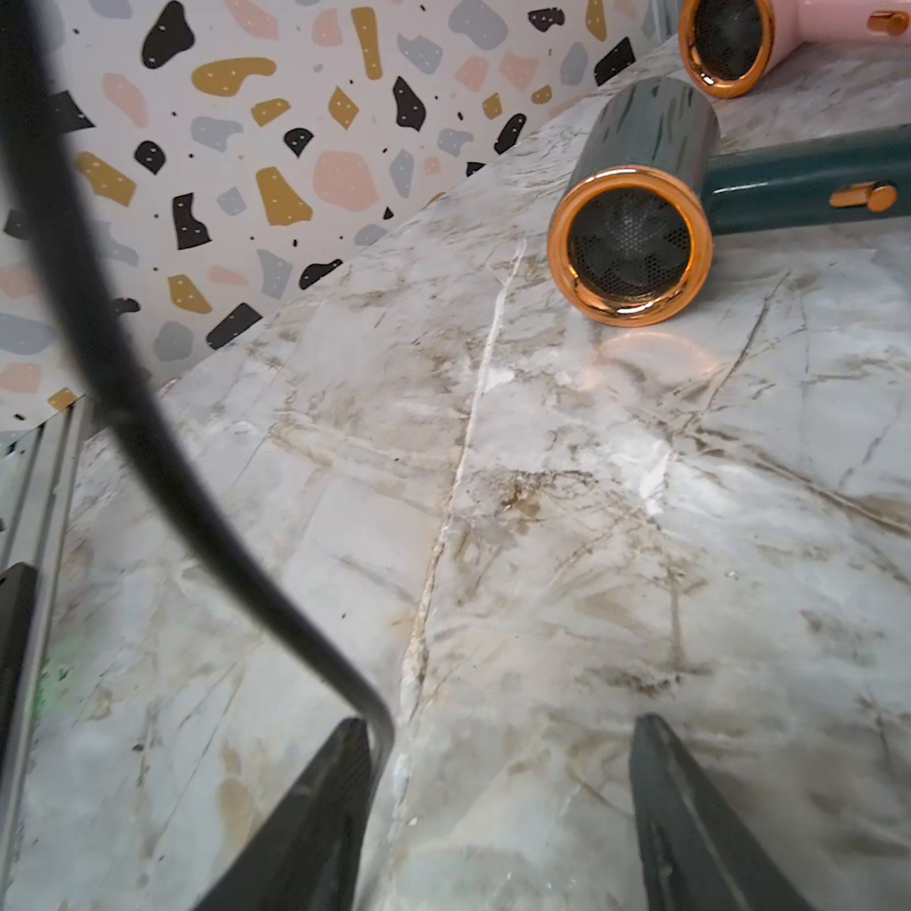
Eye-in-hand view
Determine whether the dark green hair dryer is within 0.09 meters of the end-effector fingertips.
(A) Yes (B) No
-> B
